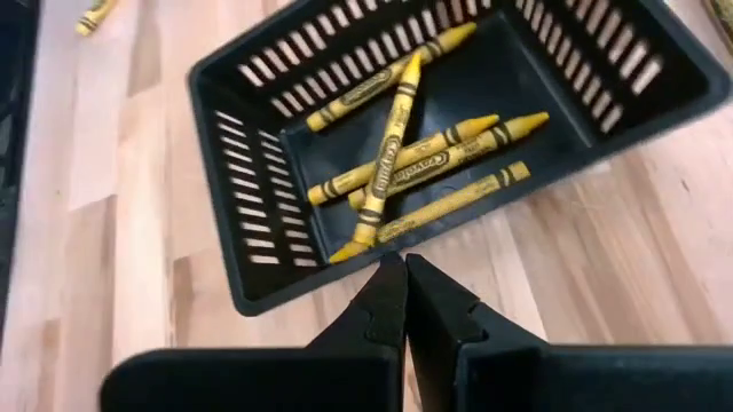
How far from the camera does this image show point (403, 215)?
167mm

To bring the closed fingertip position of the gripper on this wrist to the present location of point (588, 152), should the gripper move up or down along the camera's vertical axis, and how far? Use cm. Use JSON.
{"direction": "up", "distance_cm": 3.3}

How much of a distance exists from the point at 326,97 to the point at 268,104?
2.9 cm

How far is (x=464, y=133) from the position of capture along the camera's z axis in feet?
0.529

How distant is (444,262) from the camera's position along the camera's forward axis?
0.518ft

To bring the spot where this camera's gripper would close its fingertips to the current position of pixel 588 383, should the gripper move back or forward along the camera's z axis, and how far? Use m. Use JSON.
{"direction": "back", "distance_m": 0.074}

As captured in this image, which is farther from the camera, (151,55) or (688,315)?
(151,55)

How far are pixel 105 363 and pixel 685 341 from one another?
27.0 cm

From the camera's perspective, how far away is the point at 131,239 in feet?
0.728

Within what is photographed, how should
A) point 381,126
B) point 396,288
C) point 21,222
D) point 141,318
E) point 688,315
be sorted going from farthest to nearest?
point 21,222 > point 141,318 > point 381,126 > point 688,315 > point 396,288

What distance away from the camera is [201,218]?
208 millimetres

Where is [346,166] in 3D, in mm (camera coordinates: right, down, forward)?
(-14, -19, 183)

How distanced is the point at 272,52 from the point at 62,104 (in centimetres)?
23.1

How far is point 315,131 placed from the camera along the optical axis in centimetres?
19.1

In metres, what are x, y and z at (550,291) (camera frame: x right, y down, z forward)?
(0.067, 0.033, 0.142)

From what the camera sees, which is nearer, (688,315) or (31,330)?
(688,315)

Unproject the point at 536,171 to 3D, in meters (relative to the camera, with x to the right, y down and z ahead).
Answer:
(0.066, -0.014, 0.151)

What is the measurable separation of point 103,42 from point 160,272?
0.201 meters

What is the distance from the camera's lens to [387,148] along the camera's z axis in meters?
0.165

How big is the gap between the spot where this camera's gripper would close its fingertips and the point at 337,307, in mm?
71

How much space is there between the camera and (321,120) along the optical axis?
0.613 feet

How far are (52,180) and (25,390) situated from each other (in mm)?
137

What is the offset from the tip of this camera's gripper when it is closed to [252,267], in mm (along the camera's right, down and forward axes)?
(-54, 3, 22)

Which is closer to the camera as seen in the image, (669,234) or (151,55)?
(669,234)

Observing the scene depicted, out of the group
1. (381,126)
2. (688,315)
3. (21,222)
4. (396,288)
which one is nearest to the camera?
(396,288)

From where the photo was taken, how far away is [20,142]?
286mm

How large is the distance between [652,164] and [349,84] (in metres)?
0.135
